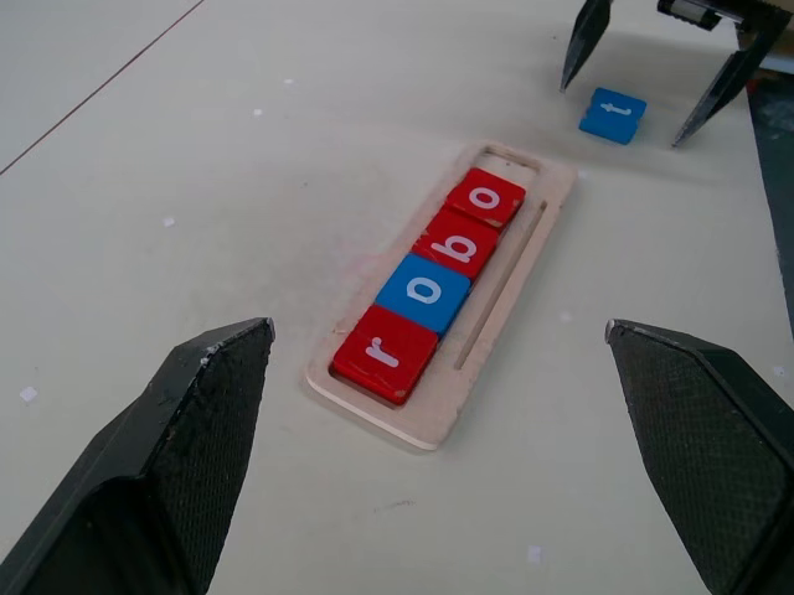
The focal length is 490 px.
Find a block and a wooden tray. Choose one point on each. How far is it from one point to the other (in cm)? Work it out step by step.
Block: at (423, 291), depth: about 20.4 cm
Wooden tray: at (423, 422), depth: about 17.6 cm
Difference across the image: about 4.7 cm
Depth difference = 20.4 - 17.6 = 2.8 cm
Straight-line distance = sqrt(difference across the image^2 + depth difference^2) = sqrt(4.7^2 + 2.8^2) = 5.5 cm
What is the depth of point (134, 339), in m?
0.19
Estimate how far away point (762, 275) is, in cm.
22.8
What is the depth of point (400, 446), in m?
0.17
